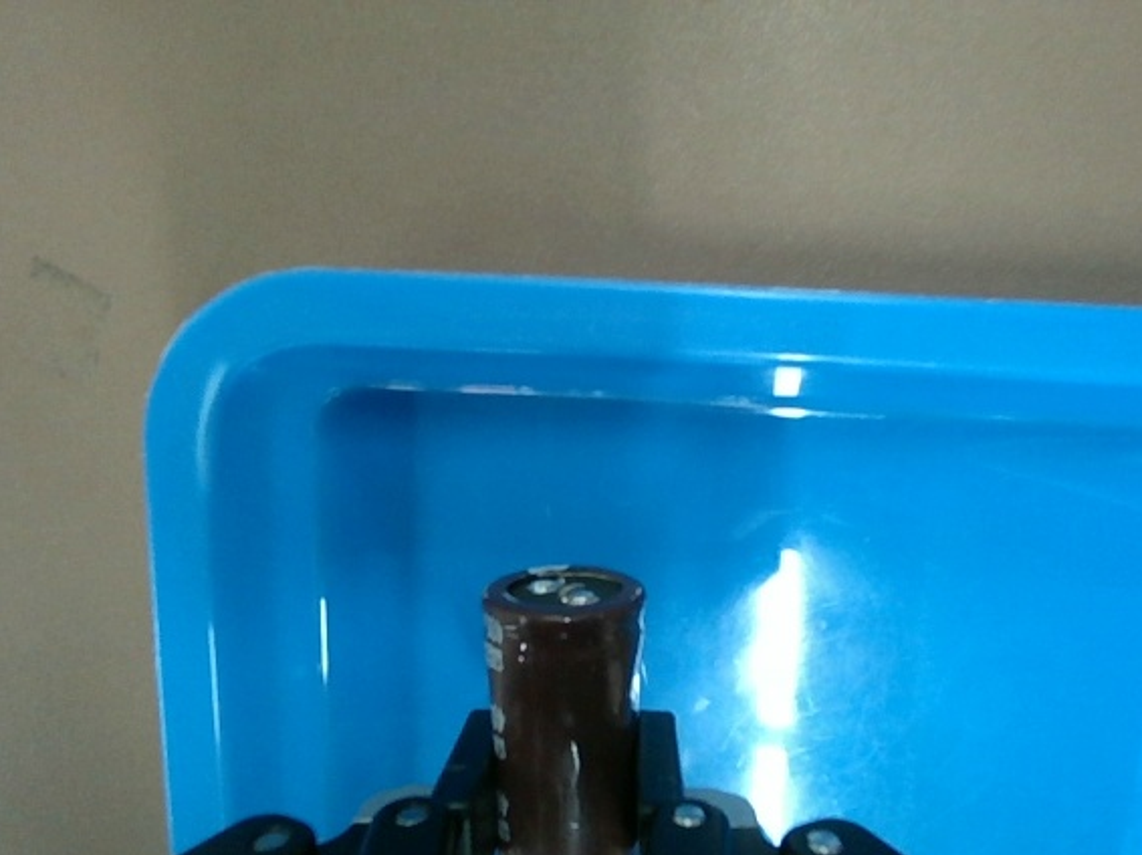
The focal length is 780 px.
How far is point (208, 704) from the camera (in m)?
0.17
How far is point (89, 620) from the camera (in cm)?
19.6
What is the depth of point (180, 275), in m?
0.18
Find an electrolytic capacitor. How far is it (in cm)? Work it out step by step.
Location: (563, 747)
Edges: (495, 749), (636, 749)
Apparent size = 636 - 495 = 141 px
Actual size ≈ 2.5 cm
Depth = focal length * actual size / apparent size = 780 * 2.5 / 141 = 13.8 cm
